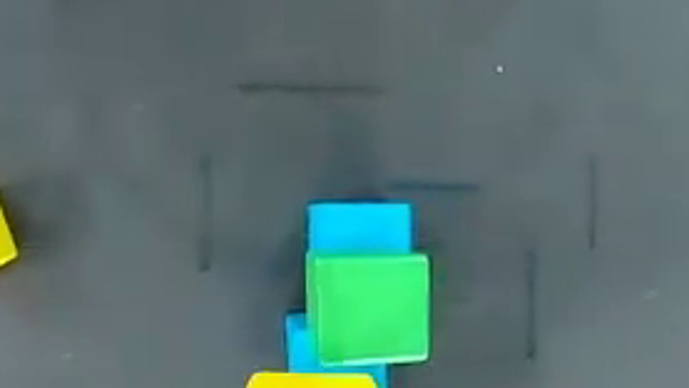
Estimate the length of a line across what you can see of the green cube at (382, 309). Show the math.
True size: about 3.2 cm
Opposite edges: (307, 309), (429, 309)
Apparent size = 429 - 307 = 122 px
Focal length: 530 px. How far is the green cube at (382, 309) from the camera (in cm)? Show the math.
Depth = focal length * true size / apparent size = 530 * 3.2 / 122 = 13.9 cm
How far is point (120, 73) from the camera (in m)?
0.180
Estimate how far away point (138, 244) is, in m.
0.183
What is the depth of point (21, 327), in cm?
17.7
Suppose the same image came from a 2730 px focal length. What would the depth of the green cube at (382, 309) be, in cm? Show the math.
Depth = focal length * true size / apparent size = 2730 * 3.2 / 122 = 71.6 cm
